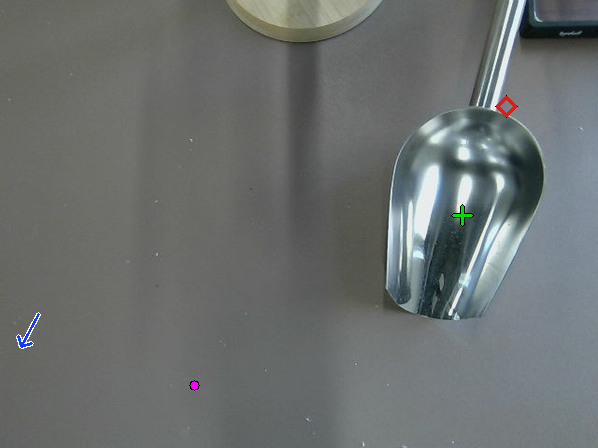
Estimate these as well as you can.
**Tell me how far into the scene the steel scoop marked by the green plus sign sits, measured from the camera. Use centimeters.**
30.4

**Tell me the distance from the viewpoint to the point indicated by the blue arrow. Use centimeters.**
34.3

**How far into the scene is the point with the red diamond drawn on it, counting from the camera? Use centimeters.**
32.7

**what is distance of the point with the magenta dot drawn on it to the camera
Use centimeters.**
32.6

